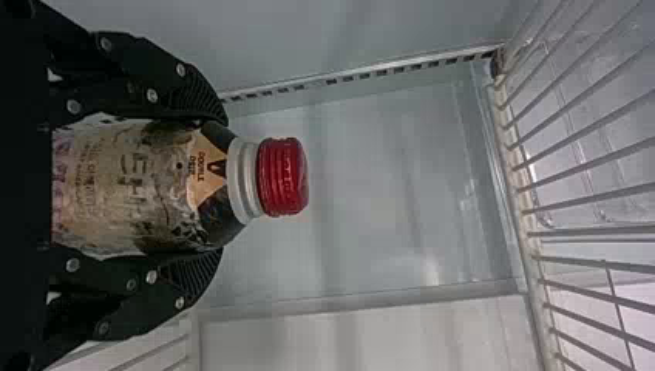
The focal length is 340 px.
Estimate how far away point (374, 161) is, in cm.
30.3
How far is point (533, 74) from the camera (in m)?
0.214
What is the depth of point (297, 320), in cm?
27.9
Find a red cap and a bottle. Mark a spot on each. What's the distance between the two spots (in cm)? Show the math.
Red cap: pixel (283, 187), depth ≈ 13.1 cm
Bottle: pixel (162, 186), depth ≈ 13.1 cm
Difference in the image plane ≈ 4.7 cm
Depth difference = 13.1 - 13.1 = 0.0 cm
Distance = √(difference in the image plane² + depth difference²) = √(4.7² + 0.0²) = 4.7 cm
